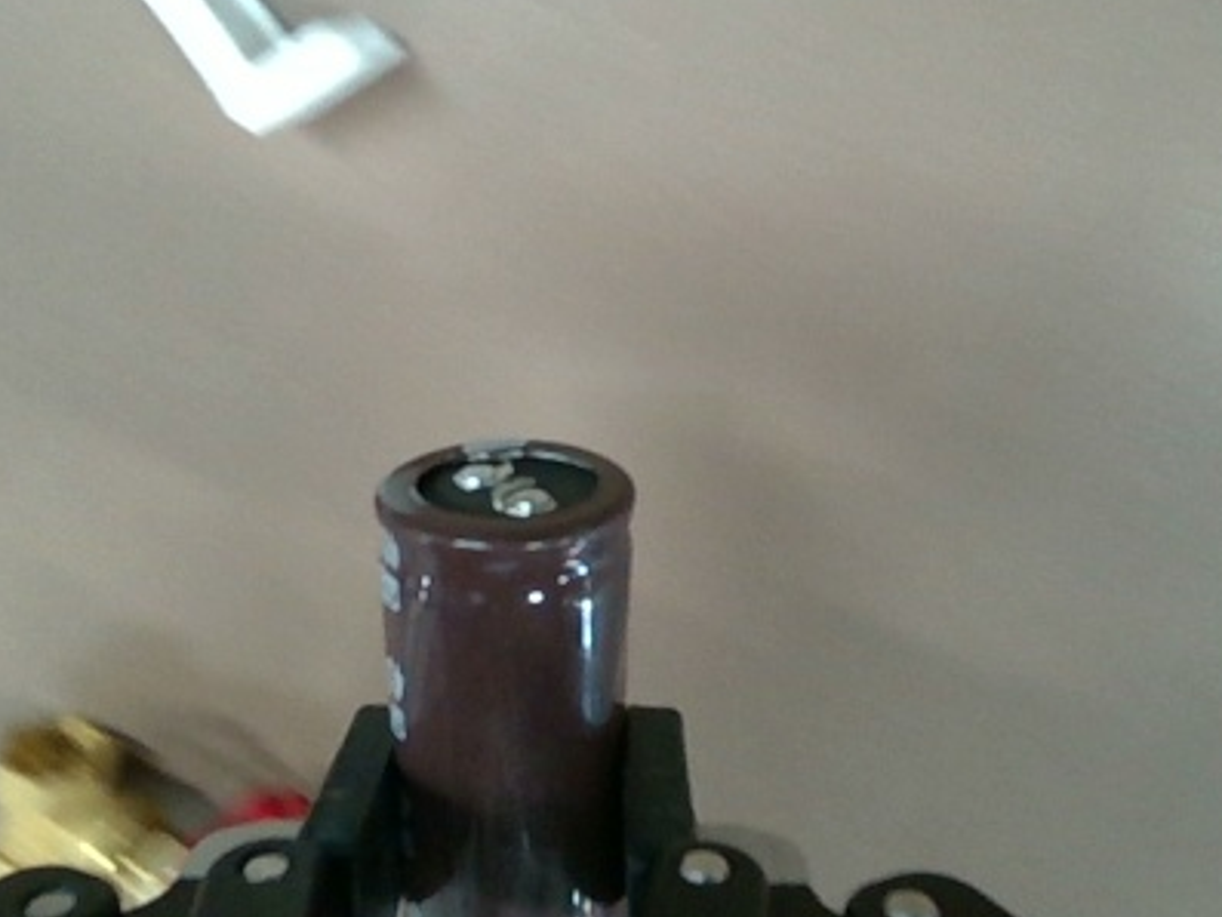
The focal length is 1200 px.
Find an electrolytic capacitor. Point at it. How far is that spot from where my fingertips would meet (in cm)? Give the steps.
Where the fingertips would meet: at (513, 817), depth ≈ 16.4 cm
Electrolytic capacitor: at (506, 740), depth ≈ 13.9 cm
Forward = object depth - fingertip depth = 13.9 - 16.4 = -2.5 cm
Right of the fingertips ≈ 0.1 cm
Down from the fingertips ≈ -1.9 cm
Total distance = √(forward² + right² + down²) = √((-2.5)² + 0.1² + (-1.9)²) = 3.1 cm
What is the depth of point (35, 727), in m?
0.268
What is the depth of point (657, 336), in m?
0.237
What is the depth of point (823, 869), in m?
0.261
